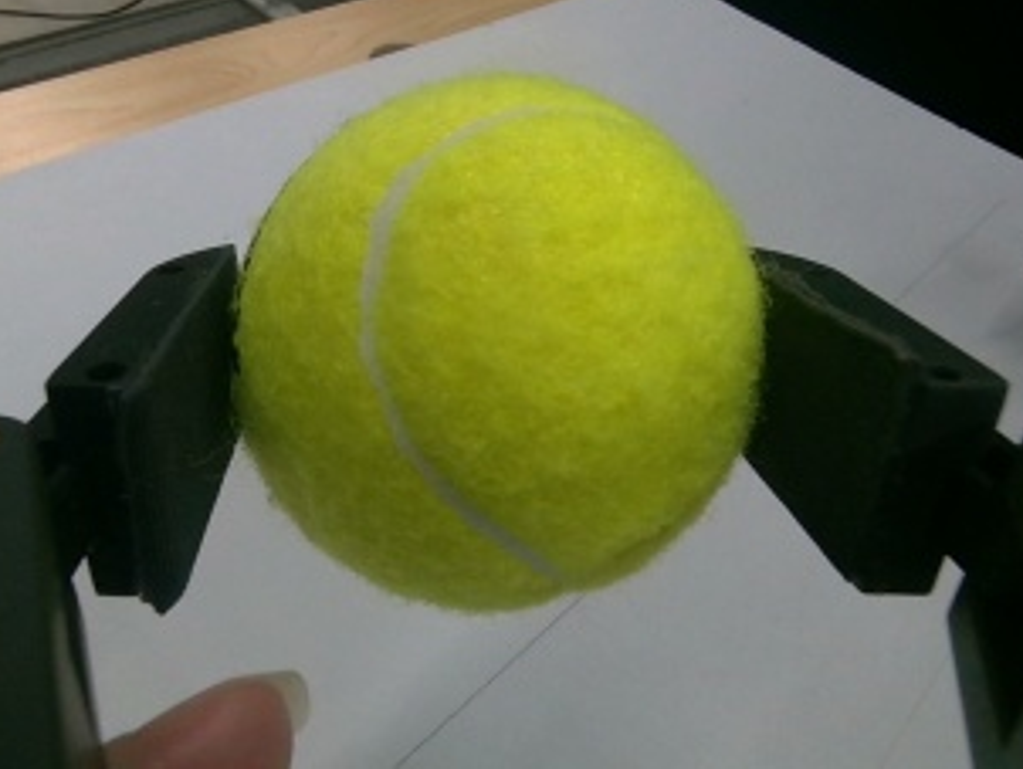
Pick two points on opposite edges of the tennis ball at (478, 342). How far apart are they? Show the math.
Actual size ≈ 6.7 cm
Edge pixels: (238, 342), (760, 342)
Size in the image = 760 - 238 = 522 px
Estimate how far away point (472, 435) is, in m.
0.08
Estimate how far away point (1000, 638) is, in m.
0.07
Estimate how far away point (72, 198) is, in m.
0.33
